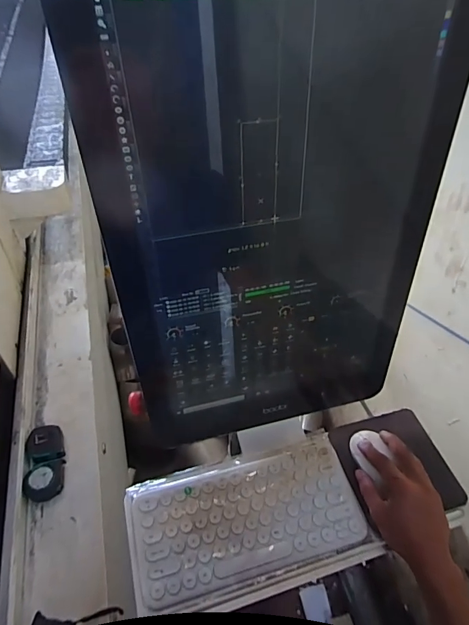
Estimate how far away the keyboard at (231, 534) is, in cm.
53.1
